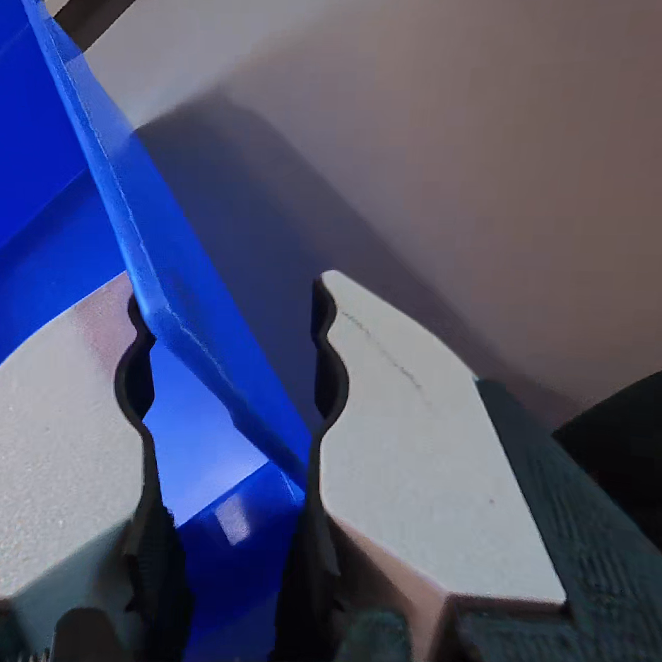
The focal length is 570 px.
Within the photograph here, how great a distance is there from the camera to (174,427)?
0.661ft

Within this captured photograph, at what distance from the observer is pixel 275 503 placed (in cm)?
14.1

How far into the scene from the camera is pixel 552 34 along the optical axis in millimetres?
217

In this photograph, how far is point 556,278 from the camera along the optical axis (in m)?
0.17

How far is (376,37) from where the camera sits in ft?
0.86

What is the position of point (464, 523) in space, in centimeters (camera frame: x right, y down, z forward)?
(1.5, 2.3, 7.4)

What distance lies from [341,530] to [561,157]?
159 millimetres

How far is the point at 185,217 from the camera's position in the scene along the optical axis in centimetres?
24.8

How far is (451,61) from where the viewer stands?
0.23 meters

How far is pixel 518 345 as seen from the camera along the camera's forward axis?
6.62 inches

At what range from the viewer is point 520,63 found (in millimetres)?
217

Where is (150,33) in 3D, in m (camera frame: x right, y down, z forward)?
(-0.128, -0.208, 0.377)

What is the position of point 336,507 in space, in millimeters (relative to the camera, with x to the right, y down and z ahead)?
(0, 22, 73)
